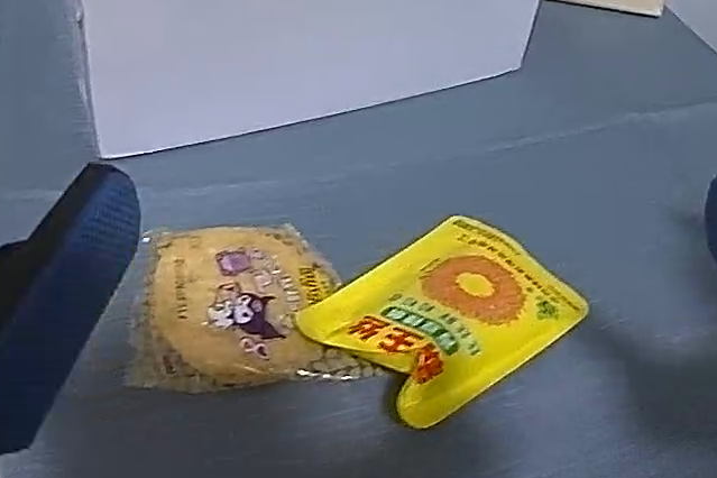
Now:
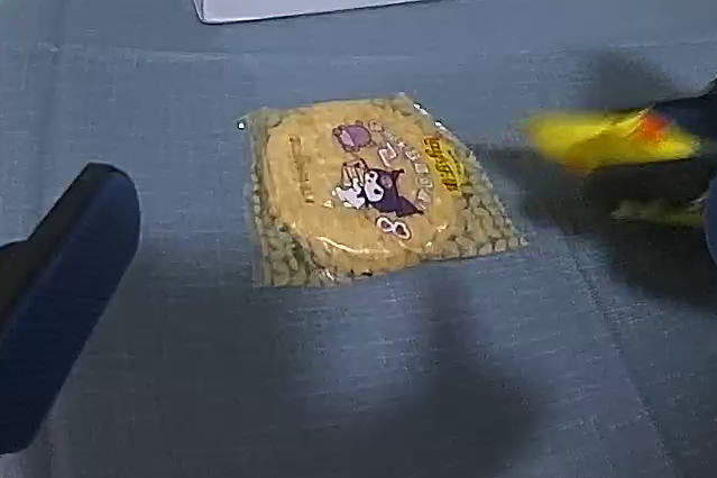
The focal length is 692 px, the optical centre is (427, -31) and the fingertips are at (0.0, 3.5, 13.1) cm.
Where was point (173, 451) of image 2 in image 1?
out of view
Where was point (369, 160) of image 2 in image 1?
[244, 285]
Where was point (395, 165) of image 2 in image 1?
[268, 291]
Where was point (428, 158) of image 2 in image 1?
[301, 286]
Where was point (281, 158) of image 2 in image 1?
[166, 278]
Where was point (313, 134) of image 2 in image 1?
[199, 257]
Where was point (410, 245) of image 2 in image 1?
[268, 365]
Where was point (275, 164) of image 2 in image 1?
[161, 282]
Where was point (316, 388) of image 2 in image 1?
out of view
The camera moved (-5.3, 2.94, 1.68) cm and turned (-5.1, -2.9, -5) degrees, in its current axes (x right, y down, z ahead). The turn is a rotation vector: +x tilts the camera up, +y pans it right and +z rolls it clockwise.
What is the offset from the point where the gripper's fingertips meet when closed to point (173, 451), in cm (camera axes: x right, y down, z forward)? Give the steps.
In image 1: out of view, so can't triangulate
Estimated depth ~ 16.0 cm
Right of the camera ~ -7.6 cm
Down from the camera ~ 14.5 cm
From the fingertips = (right, down, depth) - fingertips = (-7.6, 14.5, 16.0) - (0.0, 3.5, 13.1) = (-7.6, 11.0, 2.9) cm
Would the fingertips close on that exact spot? no
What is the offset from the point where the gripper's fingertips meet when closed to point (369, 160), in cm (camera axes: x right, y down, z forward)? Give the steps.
In image 1: (244, 285)
Lens distortion: too large to triangulate
Estimated depth ~ 25.5 cm
Right of the camera ~ -2.2 cm
Down from the camera ~ 7.2 cm
From the fingertips = (right, down, depth) - fingertips = (-2.2, 7.2, 25.5) - (0.0, 3.5, 13.1) = (-2.2, 3.7, 12.4) cm
Would the fingertips close on that exact spot? no
